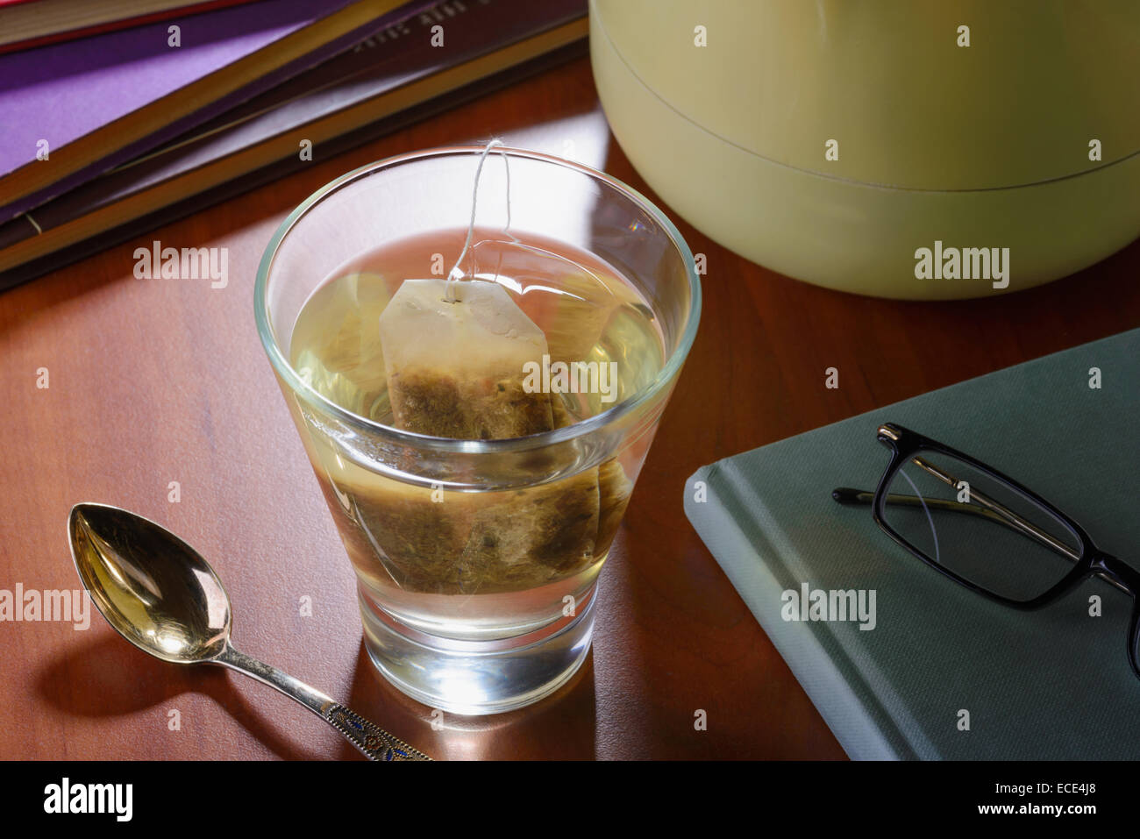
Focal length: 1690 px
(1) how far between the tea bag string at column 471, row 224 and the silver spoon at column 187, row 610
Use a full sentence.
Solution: distance from the tea bag string at column 471, row 224 to the silver spoon at column 187, row 610 is roughly 9.1 cm
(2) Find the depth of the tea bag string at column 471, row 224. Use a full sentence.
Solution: Seen from the camera, the tea bag string at column 471, row 224 lies at a depth of 31.2 cm.
